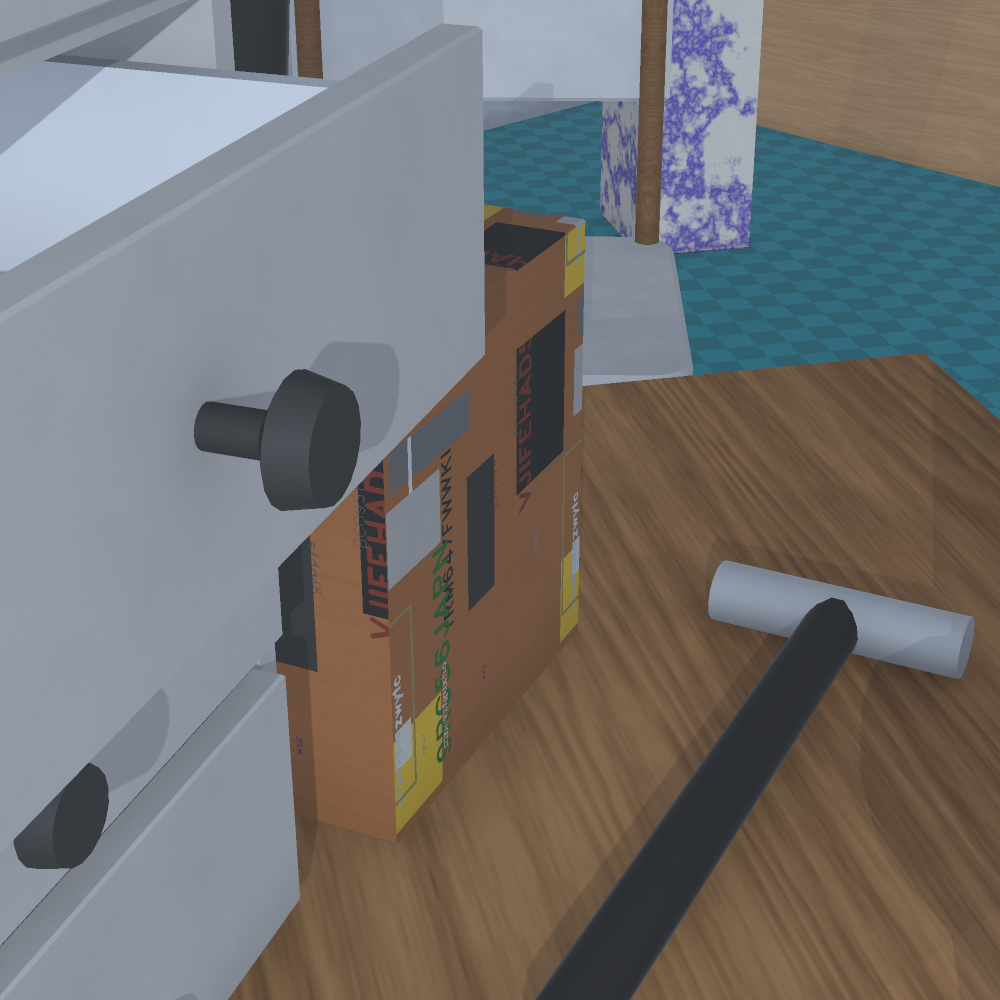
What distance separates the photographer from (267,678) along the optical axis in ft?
1.928

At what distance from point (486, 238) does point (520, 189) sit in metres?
3.157

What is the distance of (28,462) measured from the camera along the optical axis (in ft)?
1.004

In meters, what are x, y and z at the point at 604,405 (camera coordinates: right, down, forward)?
(0.058, -0.053, 1.028)

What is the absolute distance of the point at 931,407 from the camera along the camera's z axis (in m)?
1.024

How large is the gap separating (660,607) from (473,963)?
24.9 cm

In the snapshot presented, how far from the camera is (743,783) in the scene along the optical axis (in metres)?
0.674

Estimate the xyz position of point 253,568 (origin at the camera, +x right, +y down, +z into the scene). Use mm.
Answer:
(-53, 15, 394)

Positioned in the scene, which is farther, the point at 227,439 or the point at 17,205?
the point at 17,205

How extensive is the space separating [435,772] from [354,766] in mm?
40

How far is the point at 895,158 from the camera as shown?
3.984 m

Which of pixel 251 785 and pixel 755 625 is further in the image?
pixel 755 625

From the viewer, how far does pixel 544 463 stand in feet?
2.416

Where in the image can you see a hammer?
(747, 755)

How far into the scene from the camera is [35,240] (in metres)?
0.539

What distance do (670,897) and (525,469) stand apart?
18.3 cm

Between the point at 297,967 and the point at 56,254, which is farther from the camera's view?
the point at 297,967

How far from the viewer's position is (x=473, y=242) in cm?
49.1
